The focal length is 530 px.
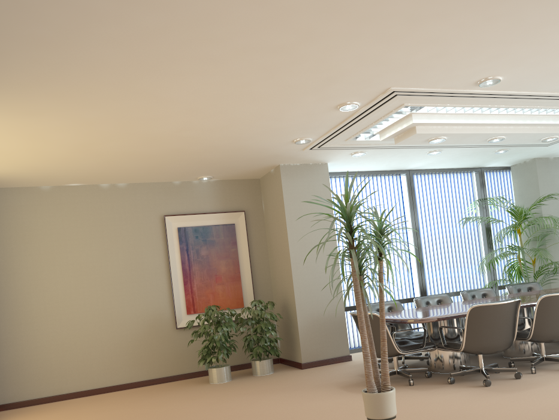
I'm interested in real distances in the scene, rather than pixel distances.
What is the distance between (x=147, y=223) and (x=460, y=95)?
15.6 feet

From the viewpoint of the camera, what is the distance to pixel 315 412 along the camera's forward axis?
16.2 feet

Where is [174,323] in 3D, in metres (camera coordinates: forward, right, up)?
(7.93, -1.60, -1.72)

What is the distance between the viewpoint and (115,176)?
7.56 m

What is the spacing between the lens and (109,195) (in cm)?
793

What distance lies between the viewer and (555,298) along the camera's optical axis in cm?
550

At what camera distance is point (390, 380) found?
6037 millimetres

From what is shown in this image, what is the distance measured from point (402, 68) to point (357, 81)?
424 mm

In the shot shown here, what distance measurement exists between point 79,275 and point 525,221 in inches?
290

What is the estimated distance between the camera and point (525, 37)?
447 cm

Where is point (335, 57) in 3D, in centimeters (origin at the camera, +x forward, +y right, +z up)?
(443, 45, 122)

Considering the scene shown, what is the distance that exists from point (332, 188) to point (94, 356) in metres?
4.62

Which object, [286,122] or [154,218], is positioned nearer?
[286,122]

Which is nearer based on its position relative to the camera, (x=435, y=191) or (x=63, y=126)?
(x=63, y=126)

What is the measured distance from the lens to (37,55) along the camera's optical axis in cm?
383

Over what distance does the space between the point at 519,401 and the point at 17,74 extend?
4.90 meters

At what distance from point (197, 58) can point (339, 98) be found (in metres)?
1.74

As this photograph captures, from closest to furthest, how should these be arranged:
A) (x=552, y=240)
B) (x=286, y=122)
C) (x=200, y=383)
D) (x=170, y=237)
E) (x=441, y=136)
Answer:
(x=286, y=122)
(x=441, y=136)
(x=200, y=383)
(x=170, y=237)
(x=552, y=240)

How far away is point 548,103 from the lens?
253 inches

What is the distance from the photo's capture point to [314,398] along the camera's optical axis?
558 cm

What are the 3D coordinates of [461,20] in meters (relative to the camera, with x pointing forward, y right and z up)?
(4.04, 1.32, 1.37)

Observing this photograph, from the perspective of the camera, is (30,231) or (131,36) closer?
(131,36)

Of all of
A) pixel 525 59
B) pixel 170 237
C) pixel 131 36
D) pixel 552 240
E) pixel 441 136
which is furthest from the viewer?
pixel 552 240
